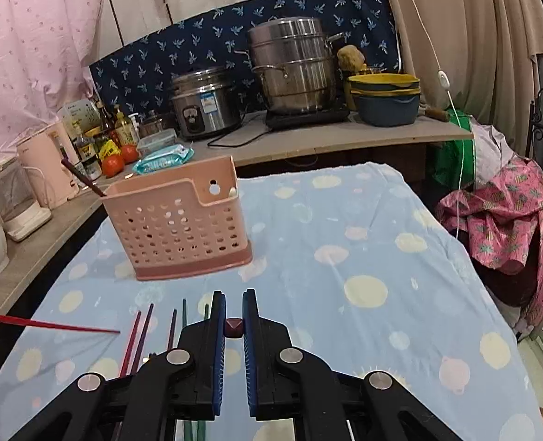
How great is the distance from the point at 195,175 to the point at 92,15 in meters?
1.352

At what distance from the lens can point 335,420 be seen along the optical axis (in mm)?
49

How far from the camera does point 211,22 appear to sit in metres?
1.021

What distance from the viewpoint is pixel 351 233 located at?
432mm

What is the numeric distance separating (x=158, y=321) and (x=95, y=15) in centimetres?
153.2

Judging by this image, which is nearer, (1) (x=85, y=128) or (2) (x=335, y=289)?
(2) (x=335, y=289)

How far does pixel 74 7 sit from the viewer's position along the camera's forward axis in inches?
32.65

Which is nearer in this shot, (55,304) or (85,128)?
(55,304)

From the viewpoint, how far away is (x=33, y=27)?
0.682 meters

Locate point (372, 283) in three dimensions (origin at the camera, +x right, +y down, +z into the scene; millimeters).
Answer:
(126, 77, 337)

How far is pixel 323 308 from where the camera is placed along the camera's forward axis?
317 millimetres

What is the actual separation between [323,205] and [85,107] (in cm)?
126.6

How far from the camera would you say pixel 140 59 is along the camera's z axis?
43.55 inches

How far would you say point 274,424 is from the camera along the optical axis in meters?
0.211

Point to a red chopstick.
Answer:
(42, 324)

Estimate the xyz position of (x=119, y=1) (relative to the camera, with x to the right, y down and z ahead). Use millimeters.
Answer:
(-727, -1148, 1005)

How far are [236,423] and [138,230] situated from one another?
0.913 feet

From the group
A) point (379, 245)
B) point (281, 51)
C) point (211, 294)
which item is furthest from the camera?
point (281, 51)
